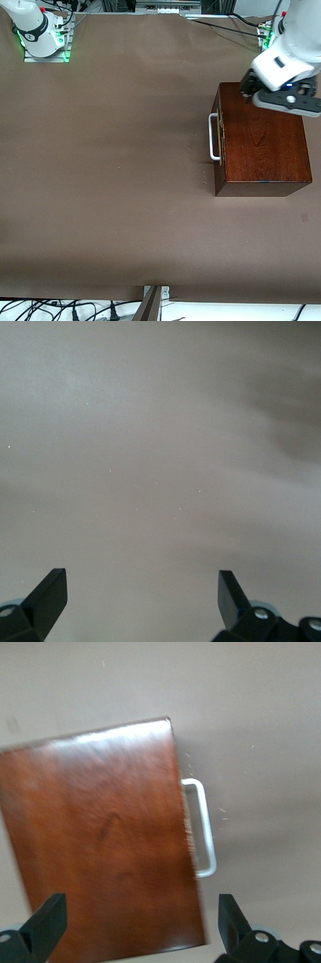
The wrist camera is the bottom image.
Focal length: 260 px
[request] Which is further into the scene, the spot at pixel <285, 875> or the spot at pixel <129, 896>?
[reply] spot at pixel <285, 875>
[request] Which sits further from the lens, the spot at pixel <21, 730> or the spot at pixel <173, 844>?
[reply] spot at pixel <21, 730>
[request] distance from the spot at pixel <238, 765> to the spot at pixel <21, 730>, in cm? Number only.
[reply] 46.9
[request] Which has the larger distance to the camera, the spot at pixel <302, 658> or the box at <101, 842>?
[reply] spot at pixel <302, 658>
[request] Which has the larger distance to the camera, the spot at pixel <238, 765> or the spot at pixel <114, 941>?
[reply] spot at pixel <238, 765>
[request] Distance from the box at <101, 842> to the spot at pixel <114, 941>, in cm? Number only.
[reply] 15.9
